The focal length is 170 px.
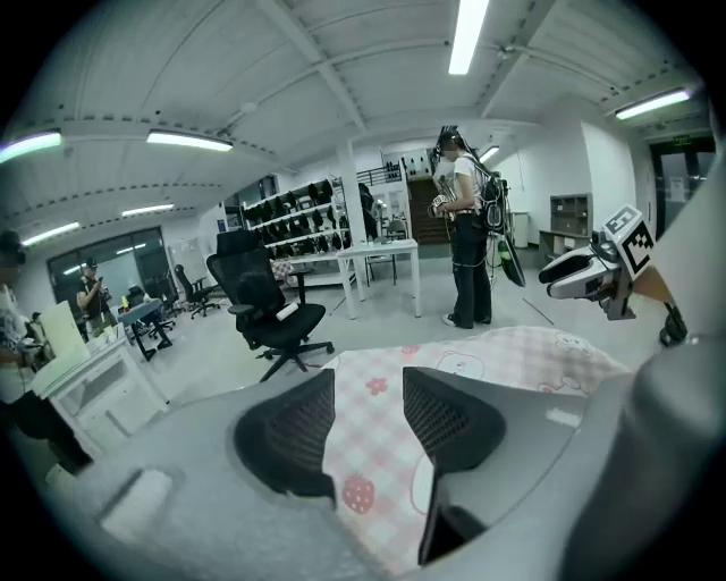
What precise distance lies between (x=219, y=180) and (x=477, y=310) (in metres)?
5.17

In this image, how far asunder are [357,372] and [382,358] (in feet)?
0.19

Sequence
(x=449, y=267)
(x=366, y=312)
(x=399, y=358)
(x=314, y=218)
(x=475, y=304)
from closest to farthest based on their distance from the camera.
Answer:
(x=399, y=358), (x=475, y=304), (x=366, y=312), (x=314, y=218), (x=449, y=267)

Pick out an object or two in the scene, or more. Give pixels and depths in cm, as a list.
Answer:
- tablecloth (498, 353): 25.2 cm

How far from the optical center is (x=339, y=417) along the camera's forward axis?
20.4 cm

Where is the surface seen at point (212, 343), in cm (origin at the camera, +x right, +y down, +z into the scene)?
(-194.2, 70.6, 170.5)

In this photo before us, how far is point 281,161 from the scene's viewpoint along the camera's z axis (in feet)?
8.66

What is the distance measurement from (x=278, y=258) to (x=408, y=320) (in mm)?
2577

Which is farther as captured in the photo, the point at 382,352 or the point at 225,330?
the point at 225,330

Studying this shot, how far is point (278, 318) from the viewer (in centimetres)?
113.5

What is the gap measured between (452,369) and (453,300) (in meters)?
1.95

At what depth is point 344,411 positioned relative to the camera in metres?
0.21

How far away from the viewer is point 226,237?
3.222 ft

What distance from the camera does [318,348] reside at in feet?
4.79

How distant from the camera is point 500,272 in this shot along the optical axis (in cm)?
254.3

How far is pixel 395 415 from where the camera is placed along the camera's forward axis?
196 millimetres

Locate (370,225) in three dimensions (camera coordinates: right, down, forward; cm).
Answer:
(9.9, -118.1, 310.5)

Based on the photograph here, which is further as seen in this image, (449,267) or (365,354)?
(449,267)
